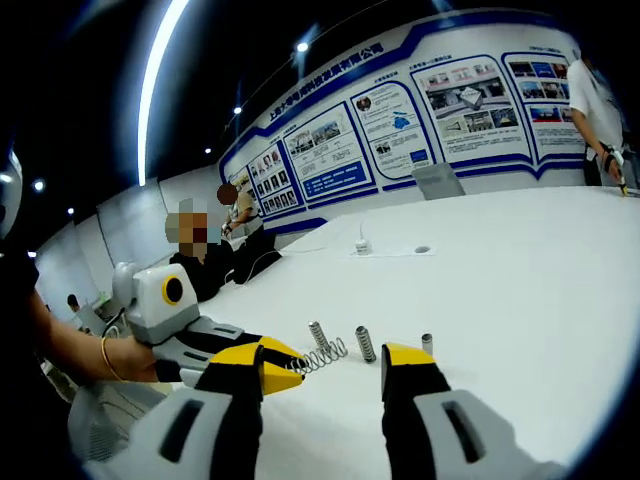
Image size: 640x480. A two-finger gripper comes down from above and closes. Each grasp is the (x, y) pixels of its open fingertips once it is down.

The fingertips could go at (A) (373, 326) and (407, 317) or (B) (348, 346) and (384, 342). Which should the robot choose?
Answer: B

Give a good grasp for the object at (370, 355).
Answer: [[358, 362], [372, 332]]

